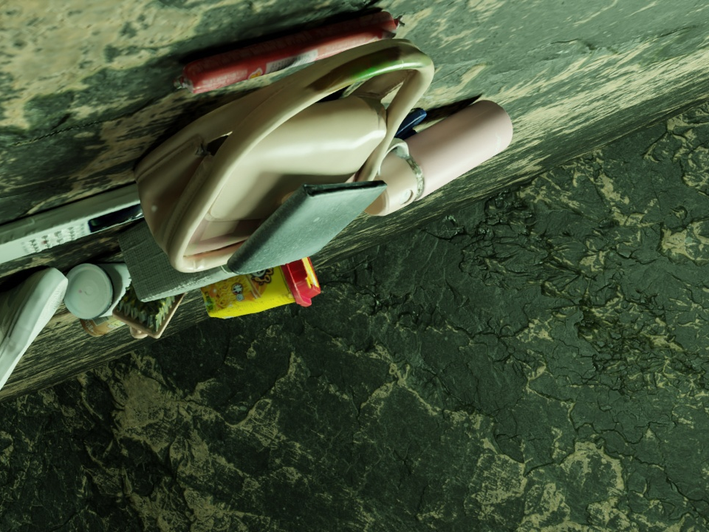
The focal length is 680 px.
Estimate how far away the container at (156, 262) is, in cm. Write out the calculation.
Edge pixels: (142, 301), (233, 273)
True size across the view: about 10.1 cm
Size in the image = sqrt((233 - 142)^2 + (301 - 273)^2) = 95 px
Distance = focal length * true size / size in the image = 680 * 10.1 / 95 = 72.3 cm
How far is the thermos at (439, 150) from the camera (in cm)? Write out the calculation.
Edge pixels: (365, 211), (512, 124)
True size across the view: about 18.7 cm
Size in the image = sqrt((512 - 365)^2 + (211 - 124)^2) = 171 px
Distance = focal length * true size / size in the image = 680 * 18.7 / 171 = 74.4 cm
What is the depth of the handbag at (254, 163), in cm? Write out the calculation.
Edge pixels: (148, 227), (433, 66)
True size across the view: about 23.9 cm
Size in the image = sqrt((433 - 148)^2 + (227 - 66)^2) = 327 px
Distance = focal length * true size / size in the image = 680 * 23.9 / 327 = 49.7 cm
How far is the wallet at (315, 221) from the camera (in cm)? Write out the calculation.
Edge pixels: (225, 269), (386, 184)
True size across the view: about 14.6 cm
Size in the image = sqrt((386 - 225)^2 + (269 - 184)^2) = 182 px
Distance = focal length * true size / size in the image = 680 * 14.6 / 182 = 54.5 cm
